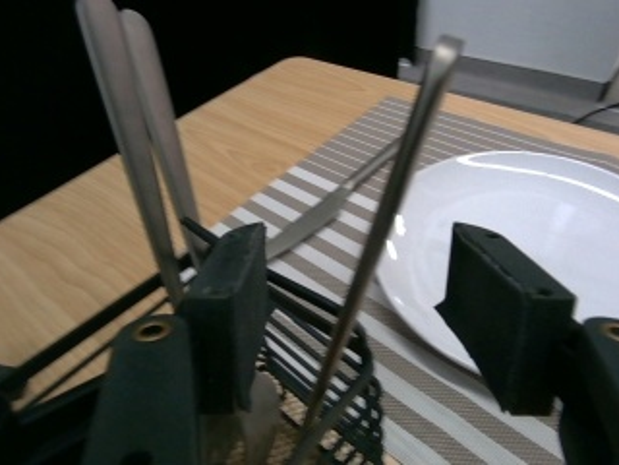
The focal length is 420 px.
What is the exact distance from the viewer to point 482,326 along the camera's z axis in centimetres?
8.3

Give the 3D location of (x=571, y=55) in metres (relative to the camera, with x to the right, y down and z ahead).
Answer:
(0.944, -0.637, 1.472)

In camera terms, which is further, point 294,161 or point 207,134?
point 207,134

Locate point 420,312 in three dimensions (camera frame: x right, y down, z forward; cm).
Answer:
(6.6, 4.7, 24.6)

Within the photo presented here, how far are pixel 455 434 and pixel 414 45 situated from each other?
77.91 inches

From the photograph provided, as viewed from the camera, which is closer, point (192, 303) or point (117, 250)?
point (192, 303)

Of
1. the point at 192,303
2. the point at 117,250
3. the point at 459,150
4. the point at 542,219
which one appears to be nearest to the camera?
the point at 192,303

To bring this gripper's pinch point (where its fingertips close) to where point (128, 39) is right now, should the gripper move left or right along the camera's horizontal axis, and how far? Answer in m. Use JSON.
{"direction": "left", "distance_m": 0.069}

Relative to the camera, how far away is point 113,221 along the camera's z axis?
371 millimetres

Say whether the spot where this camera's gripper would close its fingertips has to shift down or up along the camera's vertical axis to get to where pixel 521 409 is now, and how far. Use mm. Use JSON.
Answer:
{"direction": "down", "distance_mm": 26}

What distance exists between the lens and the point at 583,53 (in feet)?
4.734

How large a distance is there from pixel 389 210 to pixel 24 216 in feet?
1.403

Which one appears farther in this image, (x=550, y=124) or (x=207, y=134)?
(x=207, y=134)

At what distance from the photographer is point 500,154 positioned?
0.332m

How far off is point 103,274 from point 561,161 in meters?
0.363

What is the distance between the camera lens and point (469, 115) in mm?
413

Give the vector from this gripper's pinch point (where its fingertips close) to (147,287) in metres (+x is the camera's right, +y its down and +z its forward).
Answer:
(-0.068, 0.013, 0.035)

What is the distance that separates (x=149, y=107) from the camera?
13.9 centimetres

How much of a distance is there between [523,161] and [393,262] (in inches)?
5.70

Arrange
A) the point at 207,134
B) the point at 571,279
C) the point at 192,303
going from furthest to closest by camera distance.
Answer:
the point at 207,134 → the point at 571,279 → the point at 192,303

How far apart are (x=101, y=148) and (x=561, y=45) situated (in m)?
1.568

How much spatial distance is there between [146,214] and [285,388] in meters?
0.133

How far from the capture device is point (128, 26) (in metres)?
0.133

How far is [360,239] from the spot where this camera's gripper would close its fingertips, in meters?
0.203

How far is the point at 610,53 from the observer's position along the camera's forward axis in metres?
1.388

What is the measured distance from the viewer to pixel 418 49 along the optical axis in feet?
6.220

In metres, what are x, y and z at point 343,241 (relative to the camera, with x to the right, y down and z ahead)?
(0.026, 0.007, 0.314)
